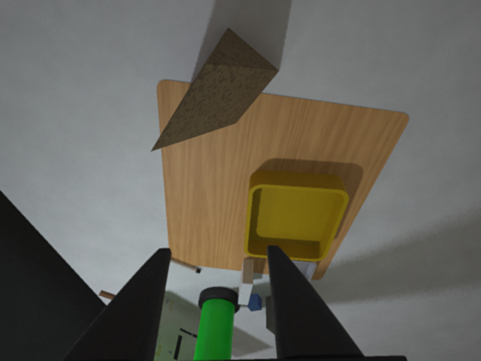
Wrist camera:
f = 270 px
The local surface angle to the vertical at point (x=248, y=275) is 0°.
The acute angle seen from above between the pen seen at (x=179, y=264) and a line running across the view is 31°.
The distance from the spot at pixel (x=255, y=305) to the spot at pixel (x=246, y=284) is 0.126 m.
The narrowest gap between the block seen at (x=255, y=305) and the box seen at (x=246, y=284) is 0.051 m.
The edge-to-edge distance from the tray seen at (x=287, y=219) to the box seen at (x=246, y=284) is 0.050 m.
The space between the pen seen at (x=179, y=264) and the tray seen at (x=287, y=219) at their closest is 0.131 m.
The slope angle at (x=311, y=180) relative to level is 90°.
